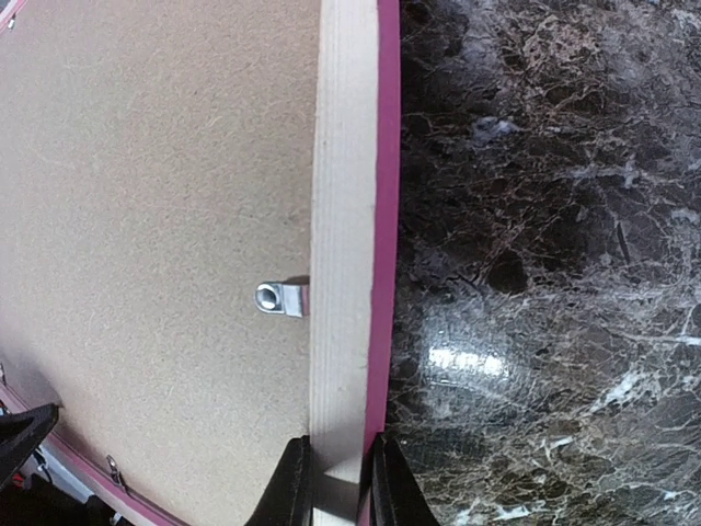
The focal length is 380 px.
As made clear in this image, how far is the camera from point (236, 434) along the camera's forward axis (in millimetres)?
112

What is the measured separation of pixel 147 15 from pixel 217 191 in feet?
0.273

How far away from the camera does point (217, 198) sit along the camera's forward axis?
0.338 feet

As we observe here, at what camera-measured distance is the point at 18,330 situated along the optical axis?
17.8cm

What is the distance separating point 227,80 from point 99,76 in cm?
7.8

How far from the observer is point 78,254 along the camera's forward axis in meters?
0.136

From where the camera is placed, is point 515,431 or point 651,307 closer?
point 651,307

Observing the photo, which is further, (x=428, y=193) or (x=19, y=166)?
(x=19, y=166)

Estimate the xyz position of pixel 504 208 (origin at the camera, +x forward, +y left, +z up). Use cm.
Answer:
(12.9, -6.1, 2.0)

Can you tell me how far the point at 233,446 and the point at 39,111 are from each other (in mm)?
194

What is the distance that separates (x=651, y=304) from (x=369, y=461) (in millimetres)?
127

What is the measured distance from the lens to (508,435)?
5.80 inches

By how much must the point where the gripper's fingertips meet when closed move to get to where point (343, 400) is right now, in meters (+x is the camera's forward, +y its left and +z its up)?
(-0.016, 0.000, 0.023)

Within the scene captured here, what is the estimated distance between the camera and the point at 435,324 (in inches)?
5.82

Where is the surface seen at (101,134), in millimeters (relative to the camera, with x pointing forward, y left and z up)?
(123, 95, 52)

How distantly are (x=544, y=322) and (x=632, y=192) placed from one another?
6.2cm

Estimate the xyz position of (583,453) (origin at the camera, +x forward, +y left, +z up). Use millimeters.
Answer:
(137, -115, -90)

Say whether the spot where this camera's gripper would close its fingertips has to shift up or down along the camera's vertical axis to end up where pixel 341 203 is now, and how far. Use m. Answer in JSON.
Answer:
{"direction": "up", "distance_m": 0.064}

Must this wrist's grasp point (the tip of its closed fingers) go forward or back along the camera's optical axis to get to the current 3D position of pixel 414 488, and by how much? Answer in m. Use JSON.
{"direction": "back", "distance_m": 0.026}

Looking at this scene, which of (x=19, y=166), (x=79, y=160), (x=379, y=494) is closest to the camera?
(x=379, y=494)

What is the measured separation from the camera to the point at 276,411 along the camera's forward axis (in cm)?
10.4

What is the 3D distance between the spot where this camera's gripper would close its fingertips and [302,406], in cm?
1.7

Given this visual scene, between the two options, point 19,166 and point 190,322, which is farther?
point 19,166

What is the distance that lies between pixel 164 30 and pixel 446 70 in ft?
0.341

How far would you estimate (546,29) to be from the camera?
0.107m

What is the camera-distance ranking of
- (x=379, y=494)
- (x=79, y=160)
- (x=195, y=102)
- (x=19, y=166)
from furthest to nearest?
(x=19, y=166), (x=79, y=160), (x=195, y=102), (x=379, y=494)

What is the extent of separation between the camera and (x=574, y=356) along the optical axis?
0.130 meters
